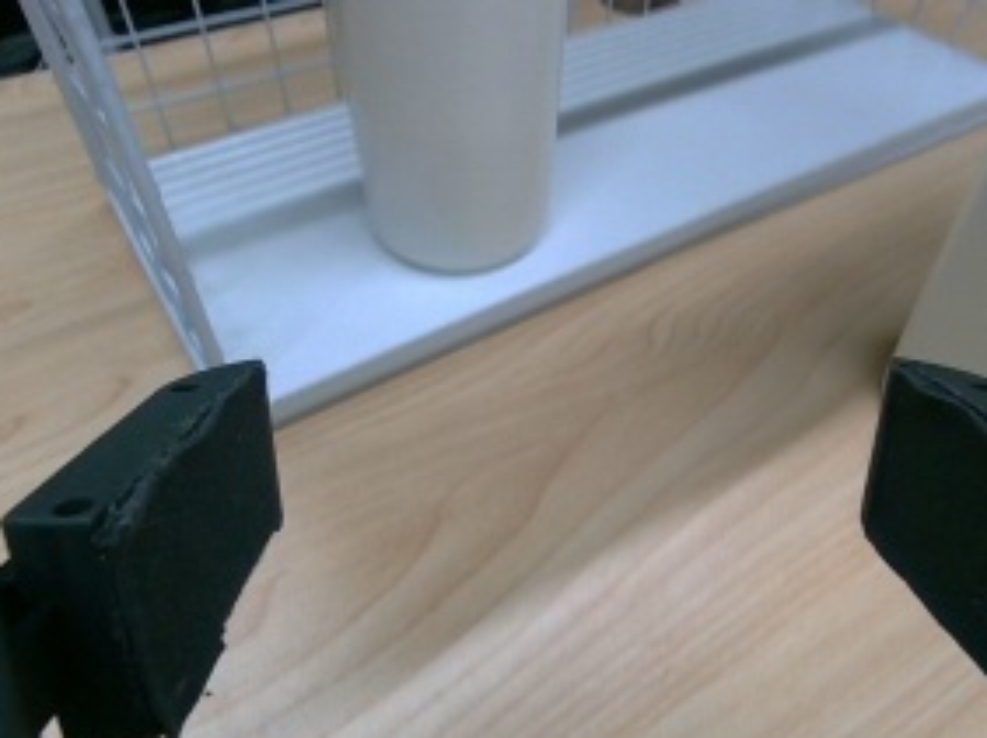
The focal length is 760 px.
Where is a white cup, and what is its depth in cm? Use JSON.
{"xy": [446, 61], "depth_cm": 20.5}
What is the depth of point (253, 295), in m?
0.26
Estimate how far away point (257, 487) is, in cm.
9.7
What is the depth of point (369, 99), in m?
0.22
